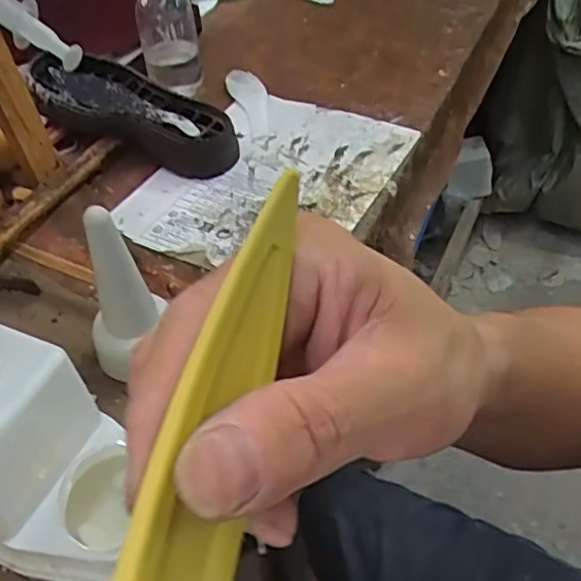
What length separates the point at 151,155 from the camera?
0.664m

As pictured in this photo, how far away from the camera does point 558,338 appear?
0.919ft

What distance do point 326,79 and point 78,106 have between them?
34.0 cm

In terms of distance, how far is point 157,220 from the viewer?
0.625 meters

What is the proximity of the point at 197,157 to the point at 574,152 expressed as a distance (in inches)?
37.39

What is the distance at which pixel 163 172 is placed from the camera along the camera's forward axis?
0.667m

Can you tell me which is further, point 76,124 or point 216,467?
point 76,124

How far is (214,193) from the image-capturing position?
0.653 meters

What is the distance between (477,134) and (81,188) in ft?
3.201

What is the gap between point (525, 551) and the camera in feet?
1.788

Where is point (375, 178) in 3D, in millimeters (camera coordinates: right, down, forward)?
(89, -117, 640)

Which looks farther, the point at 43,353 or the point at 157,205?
the point at 157,205

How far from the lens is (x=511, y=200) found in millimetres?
1424

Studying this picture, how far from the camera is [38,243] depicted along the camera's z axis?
0.618 m

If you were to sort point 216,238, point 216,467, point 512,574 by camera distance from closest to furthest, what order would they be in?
point 216,467 → point 512,574 → point 216,238

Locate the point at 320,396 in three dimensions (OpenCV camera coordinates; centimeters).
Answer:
(0.7, 2.3, 13.4)

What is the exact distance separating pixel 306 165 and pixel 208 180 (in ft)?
0.361

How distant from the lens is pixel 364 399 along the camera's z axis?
0.450 feet

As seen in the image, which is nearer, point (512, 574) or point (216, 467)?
point (216, 467)

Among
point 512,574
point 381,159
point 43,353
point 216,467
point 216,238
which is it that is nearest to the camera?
point 216,467

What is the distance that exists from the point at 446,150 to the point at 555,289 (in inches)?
27.39

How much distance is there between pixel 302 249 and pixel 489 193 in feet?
4.376

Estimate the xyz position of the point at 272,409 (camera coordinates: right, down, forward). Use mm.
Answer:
(-4, 25, 129)
